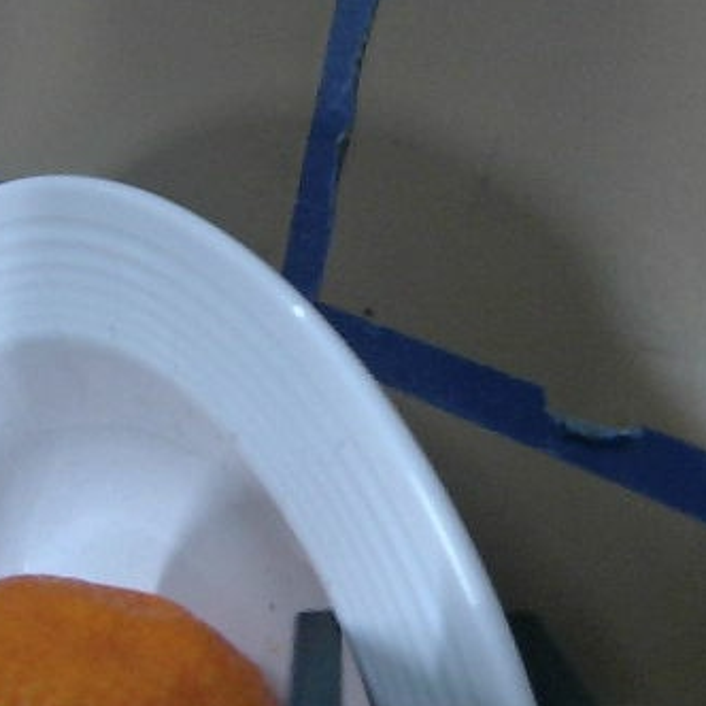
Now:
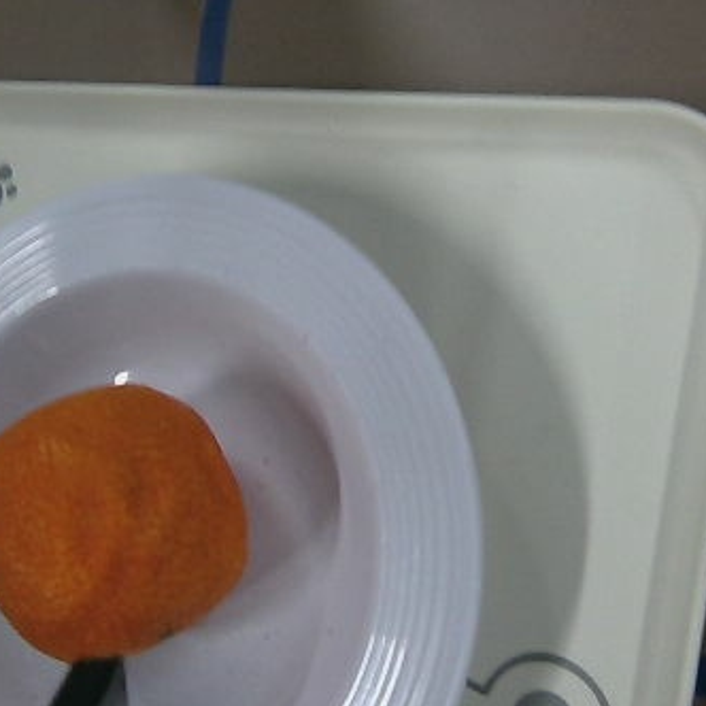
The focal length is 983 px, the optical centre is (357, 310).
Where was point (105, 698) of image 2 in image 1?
on the gripper
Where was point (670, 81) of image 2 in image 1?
out of view
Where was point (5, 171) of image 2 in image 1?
out of view
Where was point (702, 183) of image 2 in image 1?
out of view
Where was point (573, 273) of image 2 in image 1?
out of view
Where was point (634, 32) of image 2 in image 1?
out of view
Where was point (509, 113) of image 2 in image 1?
out of view
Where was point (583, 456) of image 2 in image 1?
out of view
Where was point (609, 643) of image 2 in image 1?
out of view
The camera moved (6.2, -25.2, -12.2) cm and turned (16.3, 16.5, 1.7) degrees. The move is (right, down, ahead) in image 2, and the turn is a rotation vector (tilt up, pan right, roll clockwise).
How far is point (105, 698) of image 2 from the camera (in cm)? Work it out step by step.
Match in image 1: it moves with the camera, so can't triangulate
Depth by eye ≈ 13.2 cm
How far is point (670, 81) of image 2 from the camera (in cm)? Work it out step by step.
Match in image 1: out of view, so can't triangulate
Depth by eye ≈ 27.6 cm
